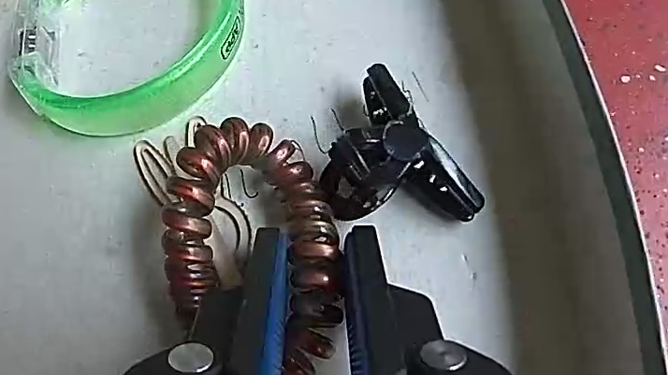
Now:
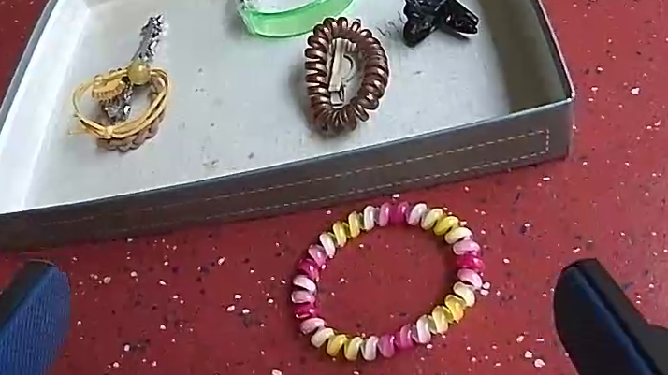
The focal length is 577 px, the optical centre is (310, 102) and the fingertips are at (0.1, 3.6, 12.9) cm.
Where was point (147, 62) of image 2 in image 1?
out of view
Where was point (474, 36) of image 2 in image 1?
[471, 220]
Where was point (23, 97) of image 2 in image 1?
out of view
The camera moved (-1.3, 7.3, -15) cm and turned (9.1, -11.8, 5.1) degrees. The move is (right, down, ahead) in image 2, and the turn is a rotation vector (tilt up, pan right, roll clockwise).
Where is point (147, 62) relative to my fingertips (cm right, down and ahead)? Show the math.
In image 1: out of view, so can't triangulate
Depth by eye ≈ 33.7 cm
Right of the camera ≈ -9.8 cm
Down from the camera ≈ -2.4 cm
From the fingertips = (right, down, depth) - fingertips = (-9.8, -2.4, 33.7) - (0.1, 3.6, 12.9) = (-9.9, -6.0, 20.8) cm
Would the fingertips close on that exact spot? no
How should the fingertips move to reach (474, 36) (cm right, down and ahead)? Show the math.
In image 1: (471, 220)
Lens distortion: small
With the camera's turn undone = (471, 220) rotated by (-9.1, 11.8, -5.1) degrees = (637, 312)
Parallax in y = 312 - 36 = 276 px
Pixels from centre = 312 - 102 = 210 px
Depth = (focal length · move down - pixels from centre · move ahead) / parallax = (577 · 7.3 - 210 · (-15)) / 276 = (4212.1 - (-3150)) / 276 = 7362.1 / 276 = 26.7 cm
Right of the camera ≈ 7.9 cm
Down from the camera ≈ -3.2 cm
From the fingertips = (right, down, depth) - fingertips = (7.9, -3.2, 26.7) - (0.1, 3.6, 12.9) = (7.8, -6.8, 13.8) cm
Would the fingertips close on that exact spot? no
